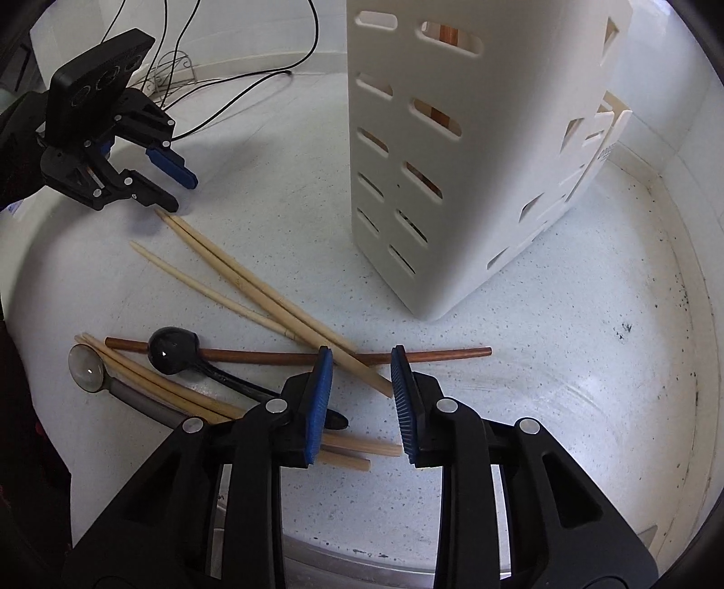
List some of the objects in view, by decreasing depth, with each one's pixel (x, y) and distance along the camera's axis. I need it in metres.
light wooden chopstick: [240, 310], 0.148 m
light wooden chopstick: [345, 344], 0.141 m
brown wooden chopstick: [235, 356], 0.134 m
black spoon: [172, 350], 0.123 m
light wooden chopstick: [190, 401], 0.121 m
white plastic utensil holder: [475, 126], 0.053 m

